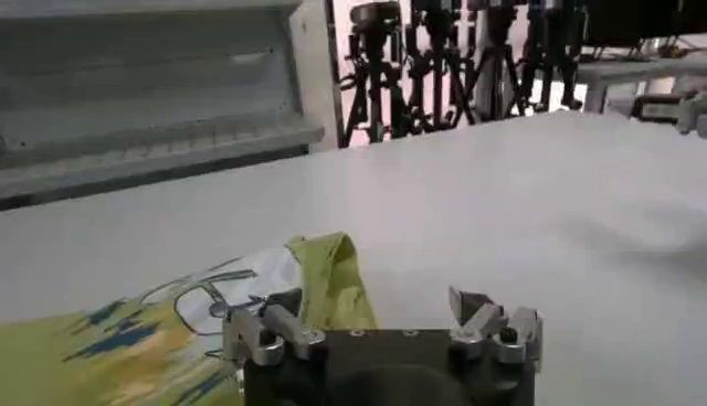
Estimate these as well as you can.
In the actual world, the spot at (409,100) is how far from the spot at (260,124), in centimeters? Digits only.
52.0

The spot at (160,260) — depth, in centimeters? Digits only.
33.6

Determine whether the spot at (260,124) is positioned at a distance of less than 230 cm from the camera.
yes

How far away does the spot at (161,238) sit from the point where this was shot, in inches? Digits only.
14.9

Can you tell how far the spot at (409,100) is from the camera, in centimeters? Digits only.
128.2

